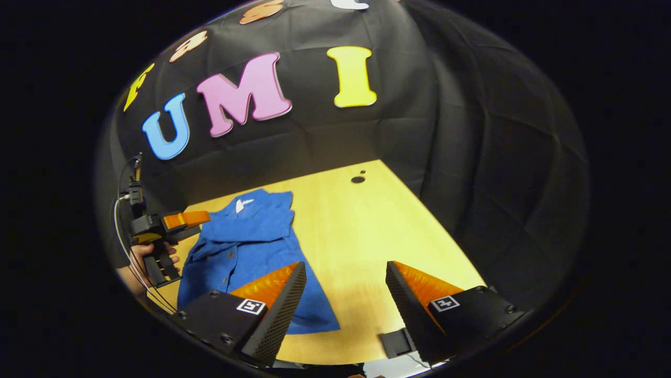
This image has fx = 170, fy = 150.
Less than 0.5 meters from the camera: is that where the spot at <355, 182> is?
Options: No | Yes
No
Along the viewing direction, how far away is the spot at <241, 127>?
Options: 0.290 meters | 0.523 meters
0.523 meters
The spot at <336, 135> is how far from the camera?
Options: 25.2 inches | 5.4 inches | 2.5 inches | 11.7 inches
25.2 inches
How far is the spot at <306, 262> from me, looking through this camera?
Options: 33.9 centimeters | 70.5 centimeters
33.9 centimeters
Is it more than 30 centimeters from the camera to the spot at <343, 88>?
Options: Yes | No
Yes
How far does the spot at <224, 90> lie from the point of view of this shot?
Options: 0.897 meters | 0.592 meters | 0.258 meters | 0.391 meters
0.391 meters
